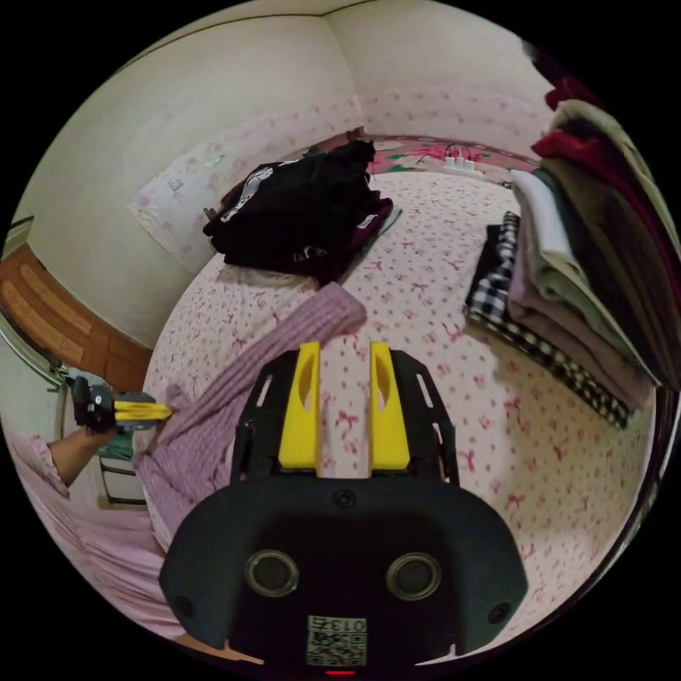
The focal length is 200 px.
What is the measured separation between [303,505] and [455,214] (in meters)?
0.606

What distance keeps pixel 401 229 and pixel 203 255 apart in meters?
1.959

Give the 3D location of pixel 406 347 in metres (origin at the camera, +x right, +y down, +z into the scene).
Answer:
(0.095, 0.001, 0.281)

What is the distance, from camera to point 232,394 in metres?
0.306

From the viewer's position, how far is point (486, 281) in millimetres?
241

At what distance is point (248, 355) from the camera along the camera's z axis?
333mm

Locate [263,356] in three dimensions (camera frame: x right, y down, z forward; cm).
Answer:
(-13.2, 1.7, 32.3)

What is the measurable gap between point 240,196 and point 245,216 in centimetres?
16.2

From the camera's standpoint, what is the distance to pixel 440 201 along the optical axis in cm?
44.0

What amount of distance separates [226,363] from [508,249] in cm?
53.9

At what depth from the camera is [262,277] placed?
1.475 feet

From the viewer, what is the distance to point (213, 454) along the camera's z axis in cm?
26.5

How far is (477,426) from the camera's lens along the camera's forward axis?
206 millimetres

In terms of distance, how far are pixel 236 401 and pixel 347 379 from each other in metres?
0.195

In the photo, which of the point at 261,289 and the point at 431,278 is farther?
the point at 261,289

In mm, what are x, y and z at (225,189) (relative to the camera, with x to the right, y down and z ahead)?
(-1054, -1424, 1286)

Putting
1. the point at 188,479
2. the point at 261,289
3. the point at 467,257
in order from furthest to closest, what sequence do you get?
1. the point at 261,289
2. the point at 467,257
3. the point at 188,479

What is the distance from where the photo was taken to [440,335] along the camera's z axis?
0.275m

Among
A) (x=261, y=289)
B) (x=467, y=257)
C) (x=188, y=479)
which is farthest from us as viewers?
(x=261, y=289)

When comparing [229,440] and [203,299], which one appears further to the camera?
[203,299]

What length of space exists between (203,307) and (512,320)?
0.675 metres

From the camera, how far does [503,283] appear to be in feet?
0.731

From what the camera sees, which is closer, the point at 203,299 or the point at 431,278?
the point at 431,278
